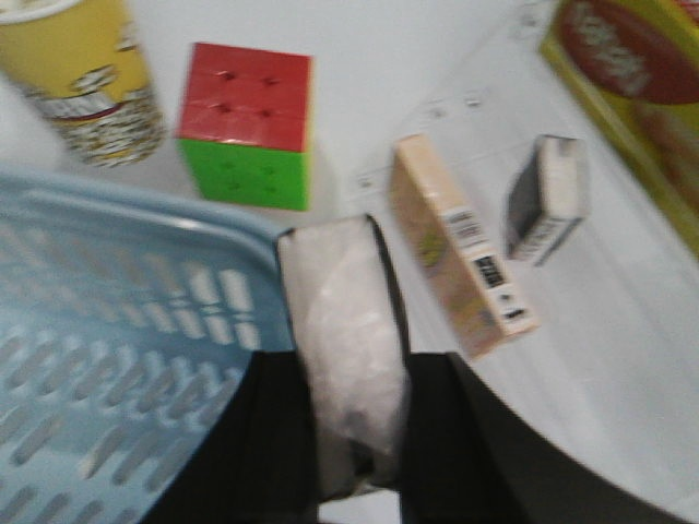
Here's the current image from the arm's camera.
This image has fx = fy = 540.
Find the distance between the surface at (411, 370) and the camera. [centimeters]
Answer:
I'd say 10.3 centimeters.
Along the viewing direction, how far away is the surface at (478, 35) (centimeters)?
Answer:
It's roughly 54.3 centimeters from the lens.
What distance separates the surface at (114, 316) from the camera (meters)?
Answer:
Maybe 0.359 meters.
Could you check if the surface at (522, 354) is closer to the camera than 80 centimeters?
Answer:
Yes.
